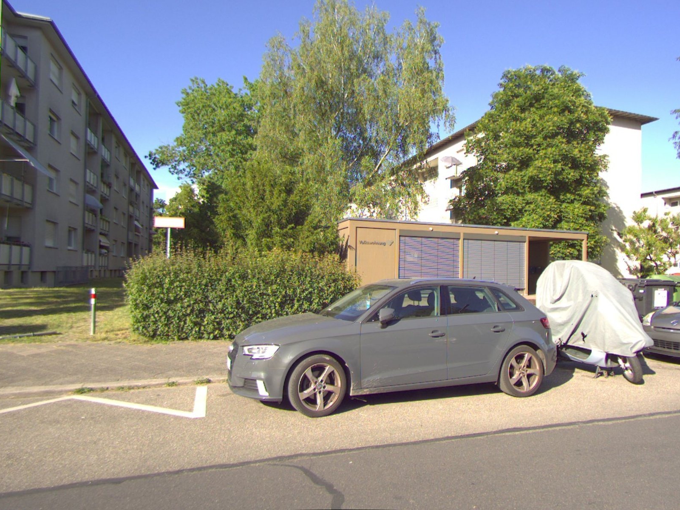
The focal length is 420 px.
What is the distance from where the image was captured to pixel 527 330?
5217 mm

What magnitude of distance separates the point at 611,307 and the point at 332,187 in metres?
14.7

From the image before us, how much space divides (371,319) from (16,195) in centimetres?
1961

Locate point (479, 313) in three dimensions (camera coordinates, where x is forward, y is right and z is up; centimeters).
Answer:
(503, 169, -67)

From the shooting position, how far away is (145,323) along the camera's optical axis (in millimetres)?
8252

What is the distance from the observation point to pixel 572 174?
74.2 feet

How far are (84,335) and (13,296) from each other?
6987mm

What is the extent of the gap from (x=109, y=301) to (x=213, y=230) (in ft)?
14.0

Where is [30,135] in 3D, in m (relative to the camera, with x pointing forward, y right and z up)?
(19.28, -14.00, 5.21)

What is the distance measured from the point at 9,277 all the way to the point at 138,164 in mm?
32447

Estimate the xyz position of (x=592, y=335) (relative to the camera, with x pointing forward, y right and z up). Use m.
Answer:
(6.13, 3.75, -1.15)

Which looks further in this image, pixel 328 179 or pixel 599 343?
pixel 328 179

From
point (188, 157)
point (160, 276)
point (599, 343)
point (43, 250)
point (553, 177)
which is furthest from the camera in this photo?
point (188, 157)

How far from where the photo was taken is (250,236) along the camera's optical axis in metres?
14.0

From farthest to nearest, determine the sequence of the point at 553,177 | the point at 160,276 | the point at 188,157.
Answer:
the point at 188,157 → the point at 553,177 → the point at 160,276

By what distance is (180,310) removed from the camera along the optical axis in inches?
330

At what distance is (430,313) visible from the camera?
15.9 feet

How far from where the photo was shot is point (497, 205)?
958 inches

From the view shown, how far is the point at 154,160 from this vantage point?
3759 cm

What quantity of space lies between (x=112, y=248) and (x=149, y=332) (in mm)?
32459

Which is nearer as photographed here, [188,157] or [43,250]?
[43,250]

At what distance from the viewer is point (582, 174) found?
23.7 meters
